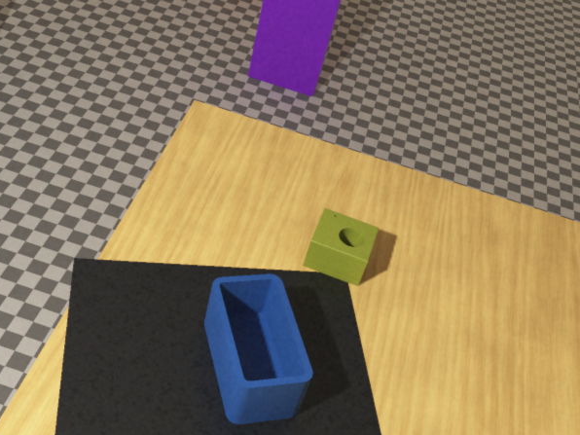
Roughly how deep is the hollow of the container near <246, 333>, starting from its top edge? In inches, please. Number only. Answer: 2.2
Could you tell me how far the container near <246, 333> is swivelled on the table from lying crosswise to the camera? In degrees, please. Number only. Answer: 74
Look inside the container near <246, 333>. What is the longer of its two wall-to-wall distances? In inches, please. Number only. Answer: 4.8
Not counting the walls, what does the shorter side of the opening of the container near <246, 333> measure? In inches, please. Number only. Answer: 2.4
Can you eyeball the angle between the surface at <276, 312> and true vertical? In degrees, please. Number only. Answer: 0
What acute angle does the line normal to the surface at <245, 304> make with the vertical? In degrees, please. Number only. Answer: 90
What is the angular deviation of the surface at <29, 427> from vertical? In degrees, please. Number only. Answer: 90
